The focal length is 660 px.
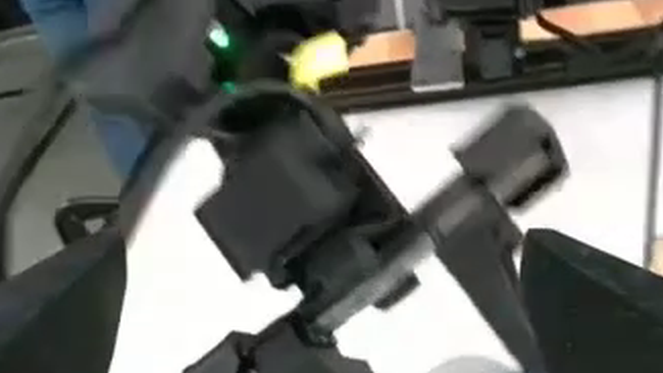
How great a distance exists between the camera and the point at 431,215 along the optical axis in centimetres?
26.2

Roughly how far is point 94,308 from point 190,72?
0.159 m

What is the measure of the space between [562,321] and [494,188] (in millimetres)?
155

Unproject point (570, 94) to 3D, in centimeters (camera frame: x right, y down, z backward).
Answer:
(23.1, -9.1, -67.0)

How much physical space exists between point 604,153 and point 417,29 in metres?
0.294

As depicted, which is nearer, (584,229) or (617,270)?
(617,270)

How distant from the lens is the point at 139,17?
0.829ft

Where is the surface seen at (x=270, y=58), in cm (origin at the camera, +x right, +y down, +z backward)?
(-2.5, -5.2, -26.0)

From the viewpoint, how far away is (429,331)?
0.488 m

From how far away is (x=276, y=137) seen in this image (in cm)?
22.2

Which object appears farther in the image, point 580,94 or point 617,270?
point 580,94

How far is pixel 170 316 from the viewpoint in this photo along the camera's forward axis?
54.4 centimetres

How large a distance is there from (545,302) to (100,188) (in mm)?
2415

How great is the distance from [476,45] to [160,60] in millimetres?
501

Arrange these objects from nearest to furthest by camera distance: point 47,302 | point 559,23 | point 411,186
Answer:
point 47,302
point 411,186
point 559,23

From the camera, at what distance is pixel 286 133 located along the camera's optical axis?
22.3 cm

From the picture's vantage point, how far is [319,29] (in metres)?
0.294

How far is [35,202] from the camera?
2.373 meters

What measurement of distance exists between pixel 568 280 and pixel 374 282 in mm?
176

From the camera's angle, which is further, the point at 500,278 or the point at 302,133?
the point at 500,278

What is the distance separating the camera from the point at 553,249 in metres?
0.100

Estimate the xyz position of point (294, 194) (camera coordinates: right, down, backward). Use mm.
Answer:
(-13, 2, -222)

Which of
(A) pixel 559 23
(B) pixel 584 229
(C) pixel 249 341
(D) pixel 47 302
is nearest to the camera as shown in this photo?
(D) pixel 47 302
